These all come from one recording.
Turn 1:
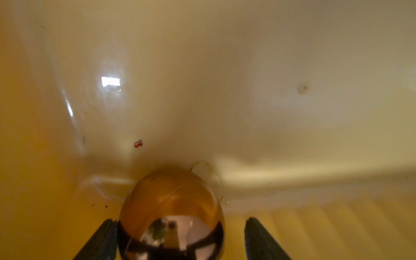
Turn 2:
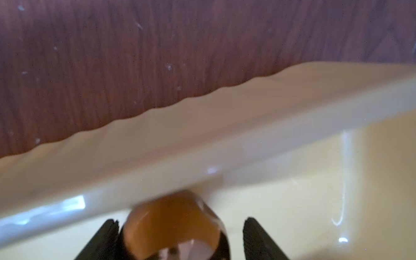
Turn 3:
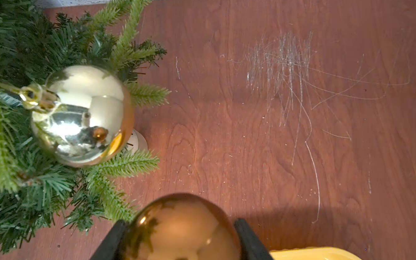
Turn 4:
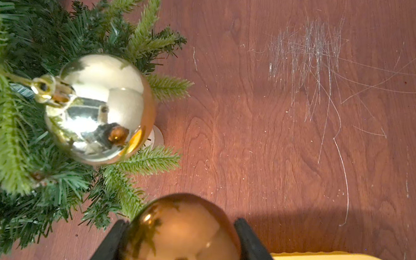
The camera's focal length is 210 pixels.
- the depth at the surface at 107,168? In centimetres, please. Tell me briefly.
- I'd say 18.7 cm.
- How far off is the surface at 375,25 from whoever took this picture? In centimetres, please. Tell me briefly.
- Depth: 37.9 cm.
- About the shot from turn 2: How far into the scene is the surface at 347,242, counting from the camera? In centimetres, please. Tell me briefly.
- Roughly 15.5 cm.
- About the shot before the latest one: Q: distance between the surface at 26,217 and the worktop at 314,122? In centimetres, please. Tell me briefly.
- Just about 39.9 cm.
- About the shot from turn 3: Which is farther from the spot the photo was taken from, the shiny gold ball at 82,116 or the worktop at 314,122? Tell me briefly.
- the worktop
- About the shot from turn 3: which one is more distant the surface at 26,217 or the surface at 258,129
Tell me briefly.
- That's the surface at 258,129.
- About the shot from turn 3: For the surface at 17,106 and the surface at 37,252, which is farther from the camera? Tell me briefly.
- The surface at 37,252 is farther.
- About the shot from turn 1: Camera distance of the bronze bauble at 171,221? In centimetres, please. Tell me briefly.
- Its depth is about 9.2 cm.
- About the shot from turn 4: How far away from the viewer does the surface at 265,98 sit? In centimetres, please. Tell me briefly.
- That's 37.5 cm.
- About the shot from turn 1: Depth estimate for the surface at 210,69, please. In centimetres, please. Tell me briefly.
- Roughly 9.0 cm from the viewpoint.
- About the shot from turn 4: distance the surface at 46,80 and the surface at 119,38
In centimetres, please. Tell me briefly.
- ~9.1 cm
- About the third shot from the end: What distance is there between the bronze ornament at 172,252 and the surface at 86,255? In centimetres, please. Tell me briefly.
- Around 3.0 cm, point to point.
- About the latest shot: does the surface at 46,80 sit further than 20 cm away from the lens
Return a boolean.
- false
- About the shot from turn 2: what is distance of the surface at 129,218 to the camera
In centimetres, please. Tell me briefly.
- Looks like 8.2 cm.
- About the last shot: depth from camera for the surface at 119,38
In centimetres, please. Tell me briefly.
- It's about 15.4 cm away.
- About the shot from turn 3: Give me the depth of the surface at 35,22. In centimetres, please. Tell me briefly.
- About 14.2 cm.
